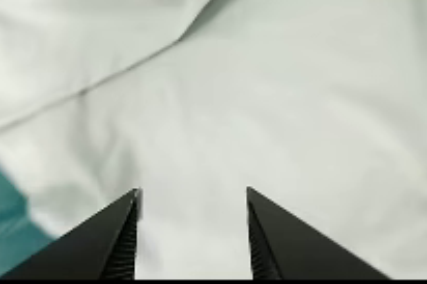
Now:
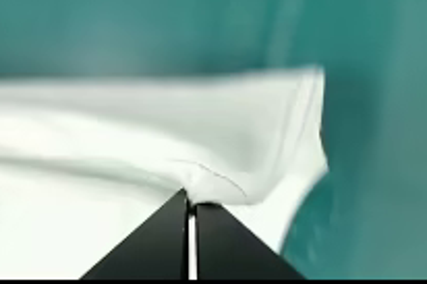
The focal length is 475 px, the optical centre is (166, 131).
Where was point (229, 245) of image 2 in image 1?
on the gripper
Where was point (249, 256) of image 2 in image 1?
on the gripper
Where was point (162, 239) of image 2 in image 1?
on the gripper
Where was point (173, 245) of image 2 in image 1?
on the gripper
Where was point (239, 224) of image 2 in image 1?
on the gripper
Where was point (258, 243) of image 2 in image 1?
on the gripper
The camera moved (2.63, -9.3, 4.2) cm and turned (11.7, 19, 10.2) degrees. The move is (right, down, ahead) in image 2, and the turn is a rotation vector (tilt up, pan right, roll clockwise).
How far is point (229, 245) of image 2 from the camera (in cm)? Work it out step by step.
Same point in image 1: it moves with the camera, so can't triangulate
Depth ≈ 12.0 cm
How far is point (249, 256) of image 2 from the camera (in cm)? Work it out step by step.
Same point in image 1: it moves with the camera, so can't triangulate
Depth ≈ 11.4 cm
